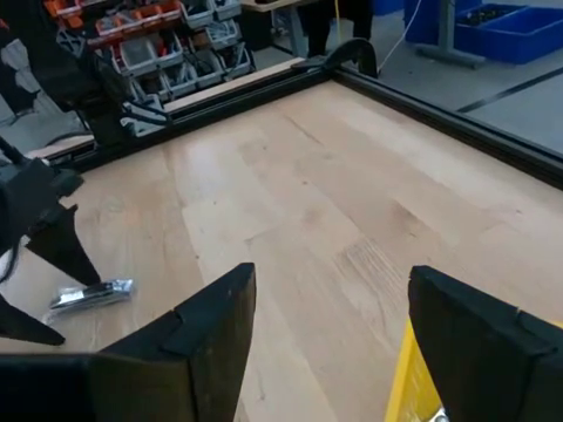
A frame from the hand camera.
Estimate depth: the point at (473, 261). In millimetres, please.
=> 274 millimetres.
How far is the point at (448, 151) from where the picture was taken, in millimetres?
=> About 395 millimetres.
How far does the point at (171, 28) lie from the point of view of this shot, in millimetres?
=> 1981 millimetres, roughly.
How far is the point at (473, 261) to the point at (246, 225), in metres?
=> Around 0.204 metres.
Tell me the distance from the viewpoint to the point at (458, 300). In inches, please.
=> I'd say 3.0 inches.
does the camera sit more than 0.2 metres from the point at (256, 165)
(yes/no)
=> Yes
